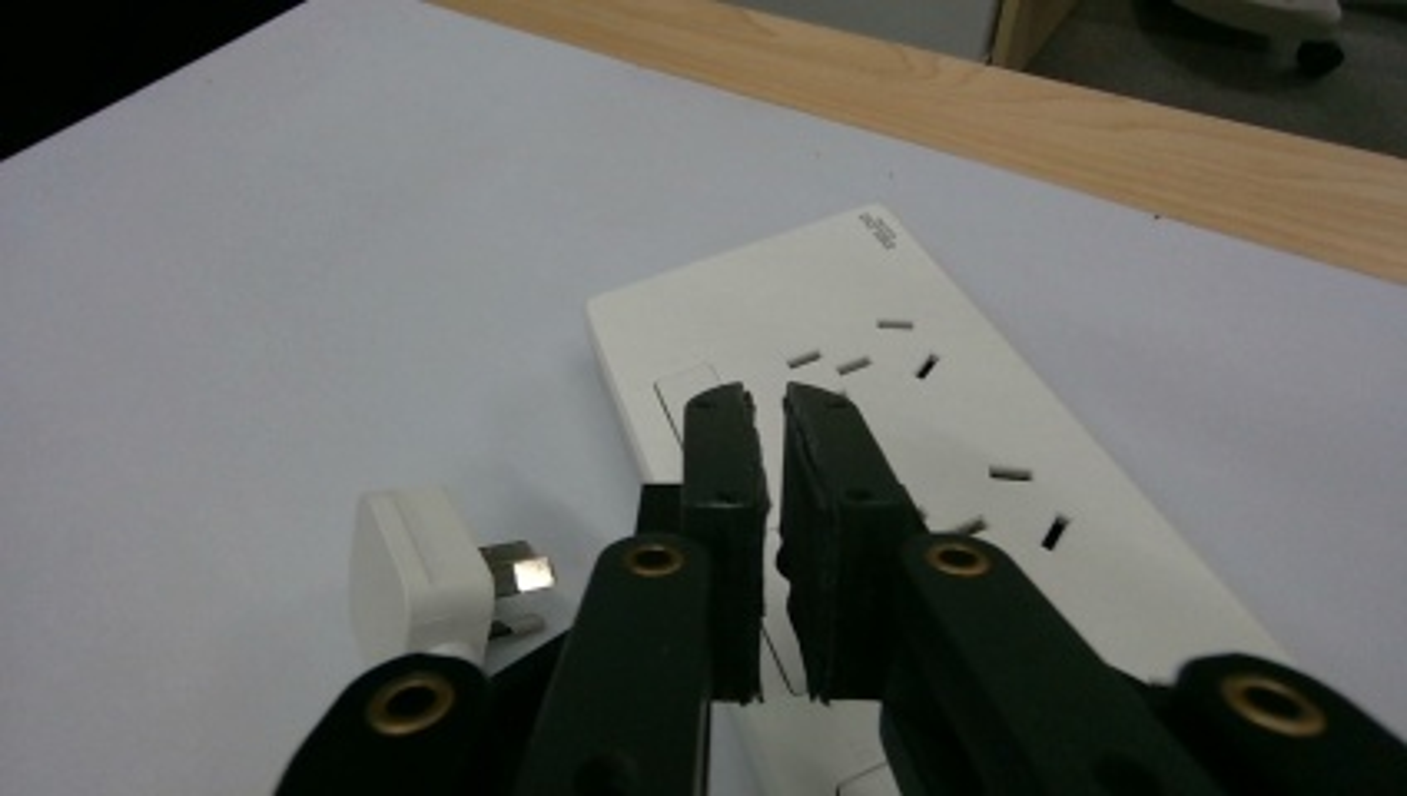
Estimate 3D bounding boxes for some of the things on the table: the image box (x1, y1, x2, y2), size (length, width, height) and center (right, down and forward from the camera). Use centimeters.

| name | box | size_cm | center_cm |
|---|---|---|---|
| white power plug | [348, 488, 554, 667] | [3.9, 3.1, 3.8] | [-5.1, 3.9, 14.3] |

